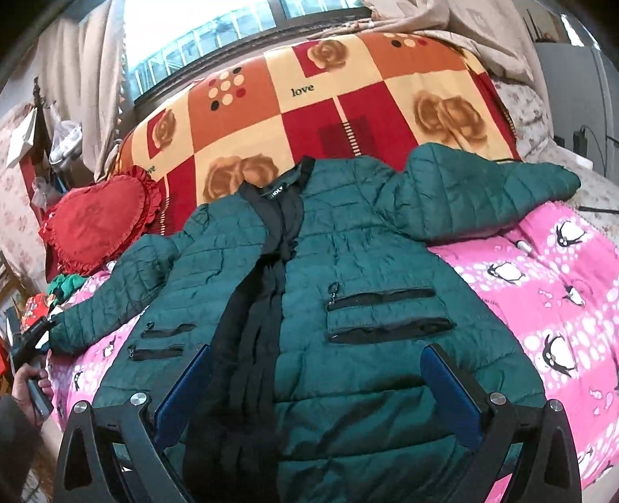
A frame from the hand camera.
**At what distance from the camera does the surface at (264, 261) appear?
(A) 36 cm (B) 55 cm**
A

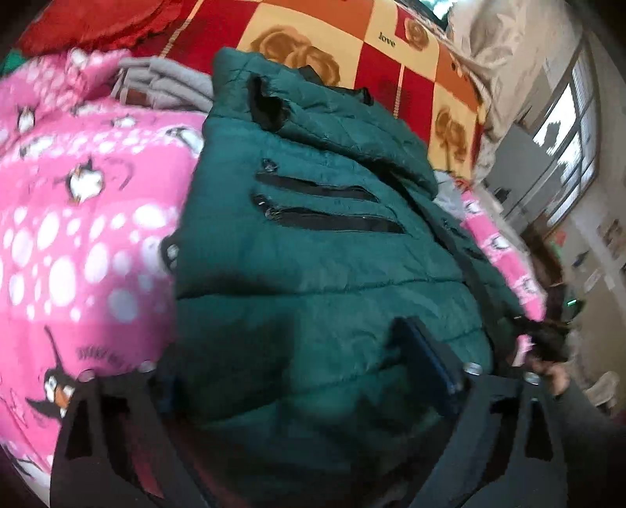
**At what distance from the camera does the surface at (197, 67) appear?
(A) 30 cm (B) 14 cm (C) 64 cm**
A

